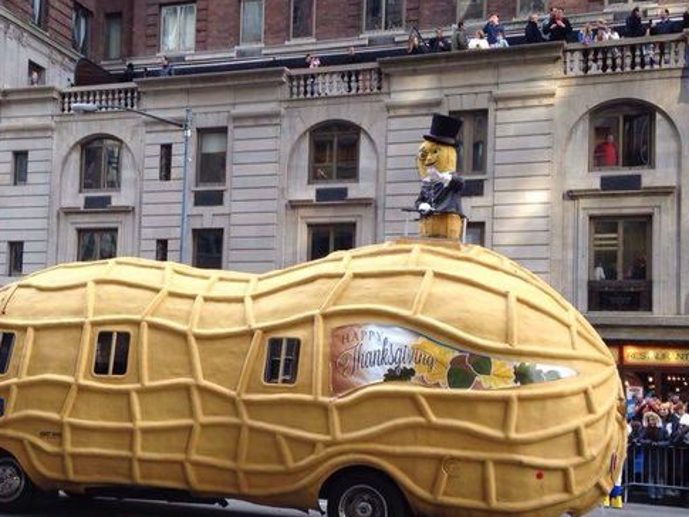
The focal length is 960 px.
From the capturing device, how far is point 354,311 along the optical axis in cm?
1018

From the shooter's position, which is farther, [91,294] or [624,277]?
[624,277]

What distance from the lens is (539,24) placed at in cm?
3138

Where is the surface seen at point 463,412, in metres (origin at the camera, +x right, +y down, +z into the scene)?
(1.20, 1.55, 9.68)

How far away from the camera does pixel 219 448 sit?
1047cm

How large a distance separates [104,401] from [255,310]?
2082 mm

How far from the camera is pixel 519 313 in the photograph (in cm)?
996

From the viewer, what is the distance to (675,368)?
25.9m

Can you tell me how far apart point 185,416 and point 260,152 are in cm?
2052

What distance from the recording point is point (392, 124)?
29.3 metres

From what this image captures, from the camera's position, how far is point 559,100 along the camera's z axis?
1085 inches

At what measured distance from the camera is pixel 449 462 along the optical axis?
9.70m

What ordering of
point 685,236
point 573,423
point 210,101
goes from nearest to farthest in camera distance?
point 573,423 < point 685,236 < point 210,101

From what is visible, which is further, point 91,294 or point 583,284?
point 583,284

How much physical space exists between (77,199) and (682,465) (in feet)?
72.0

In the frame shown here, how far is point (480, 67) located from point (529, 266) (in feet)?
19.7

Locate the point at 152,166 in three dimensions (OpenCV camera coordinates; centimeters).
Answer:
(-634, -303, 3146)

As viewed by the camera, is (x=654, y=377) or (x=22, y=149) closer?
(x=654, y=377)

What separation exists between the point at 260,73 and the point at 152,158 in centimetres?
465

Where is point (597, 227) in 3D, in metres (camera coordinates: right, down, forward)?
(6.98, -0.83, 27.13)

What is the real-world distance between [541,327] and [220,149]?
891 inches

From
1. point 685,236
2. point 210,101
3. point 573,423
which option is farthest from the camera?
point 210,101

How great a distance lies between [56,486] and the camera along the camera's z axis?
1126cm
